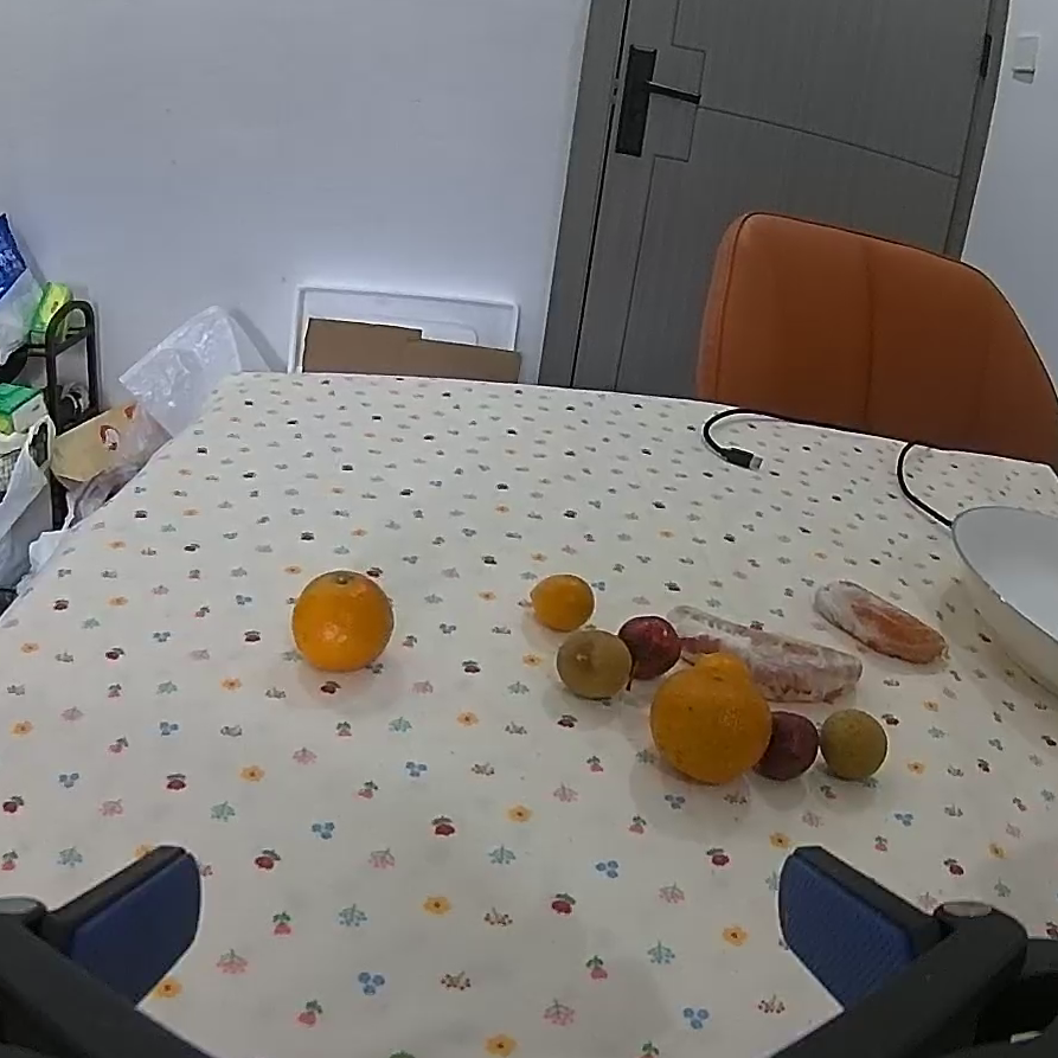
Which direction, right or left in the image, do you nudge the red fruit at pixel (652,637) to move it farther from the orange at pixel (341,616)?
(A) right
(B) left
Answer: A
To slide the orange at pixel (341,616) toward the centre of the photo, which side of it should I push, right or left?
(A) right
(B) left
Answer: B
